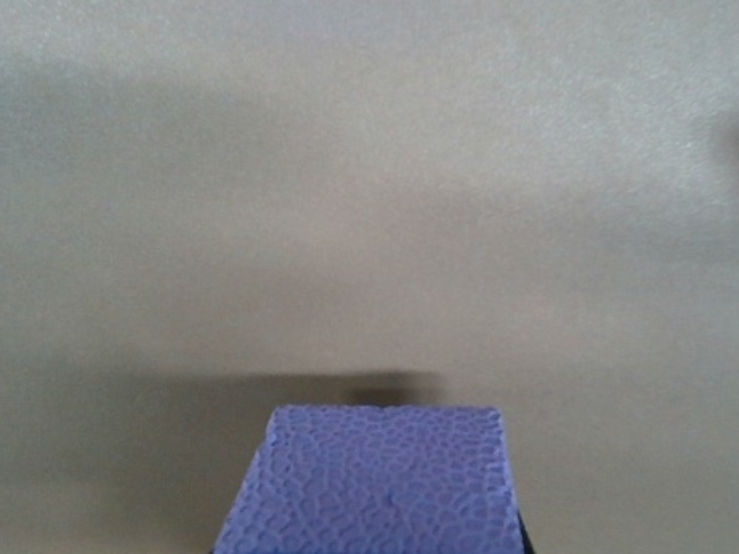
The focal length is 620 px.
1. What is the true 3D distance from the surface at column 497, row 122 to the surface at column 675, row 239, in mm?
66 mm.
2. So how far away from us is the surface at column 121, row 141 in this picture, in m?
0.173 m.
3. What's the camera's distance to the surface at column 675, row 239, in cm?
18.2 cm.
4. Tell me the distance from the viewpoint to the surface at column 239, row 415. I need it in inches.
7.6 in.
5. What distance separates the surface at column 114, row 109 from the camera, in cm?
17.1 cm.
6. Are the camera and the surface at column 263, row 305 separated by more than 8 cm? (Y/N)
Y.
